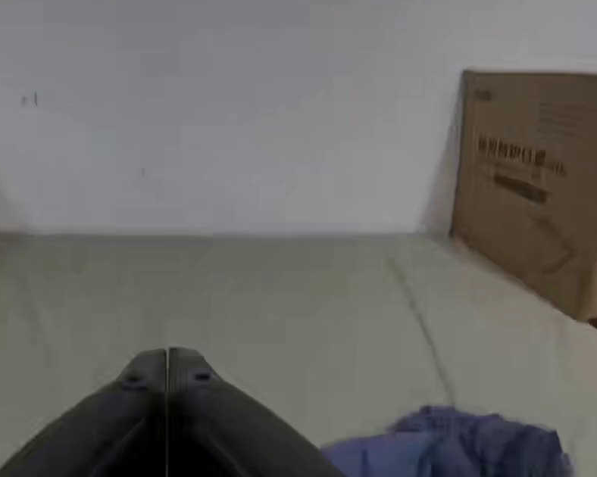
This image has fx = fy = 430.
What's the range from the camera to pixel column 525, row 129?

0.998 m

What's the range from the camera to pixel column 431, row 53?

1.180 m

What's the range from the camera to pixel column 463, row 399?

0.600 m

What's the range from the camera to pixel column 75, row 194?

1.061 m

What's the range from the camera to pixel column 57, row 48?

0.920 m

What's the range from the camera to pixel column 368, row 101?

1.179 m

